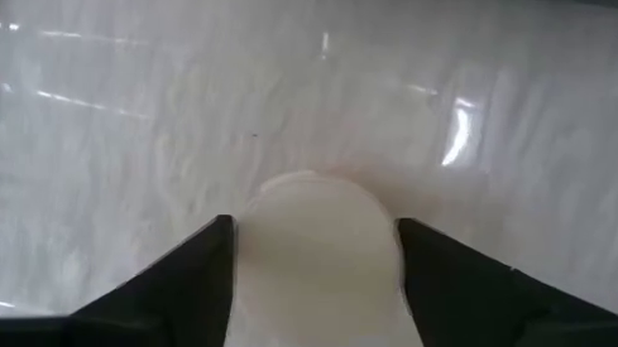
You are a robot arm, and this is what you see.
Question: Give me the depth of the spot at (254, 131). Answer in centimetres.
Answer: 17.9 cm

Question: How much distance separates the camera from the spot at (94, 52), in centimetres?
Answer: 18.2 cm

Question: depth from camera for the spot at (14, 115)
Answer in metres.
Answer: 0.189 m

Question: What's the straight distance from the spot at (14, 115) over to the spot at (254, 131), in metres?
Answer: 0.121 m

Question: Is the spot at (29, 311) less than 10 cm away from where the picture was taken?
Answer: No

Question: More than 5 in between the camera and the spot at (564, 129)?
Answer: Yes

